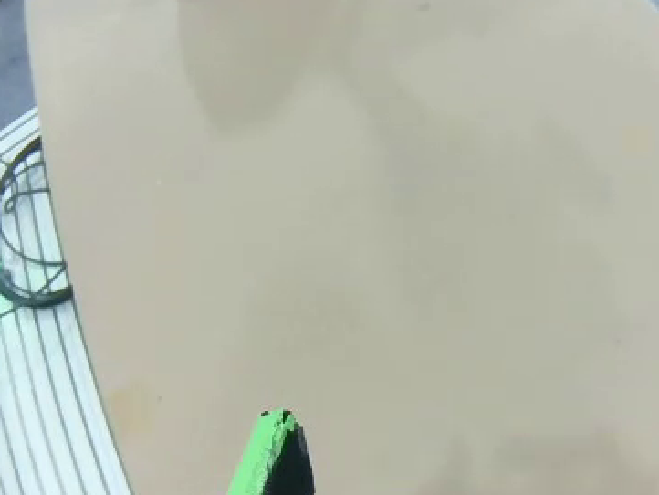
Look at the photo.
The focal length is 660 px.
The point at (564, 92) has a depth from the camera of 17.0 in.
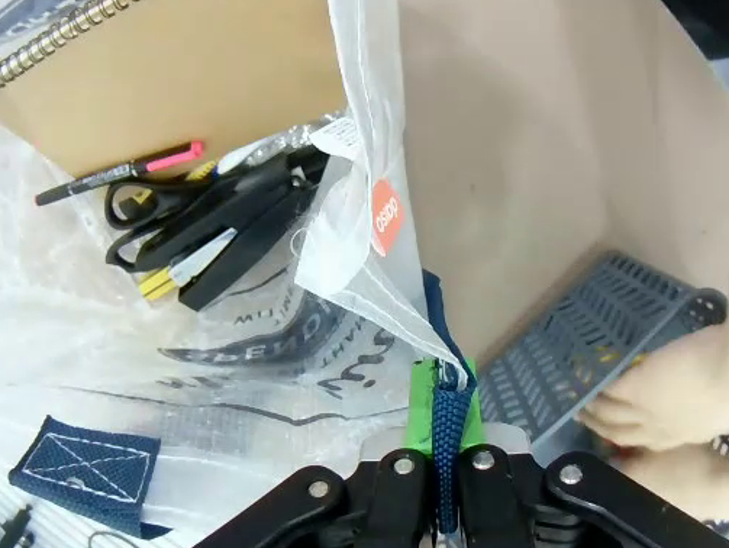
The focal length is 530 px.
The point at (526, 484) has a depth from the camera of 3.9 in.
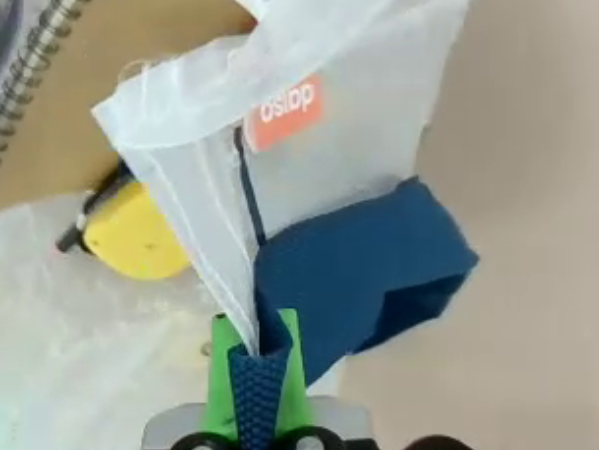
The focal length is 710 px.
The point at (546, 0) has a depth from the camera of 14.0 in.
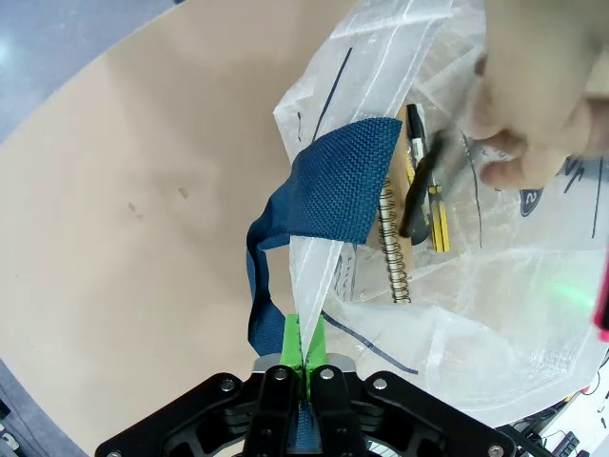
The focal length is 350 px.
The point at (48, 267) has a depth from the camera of 13.1 in.
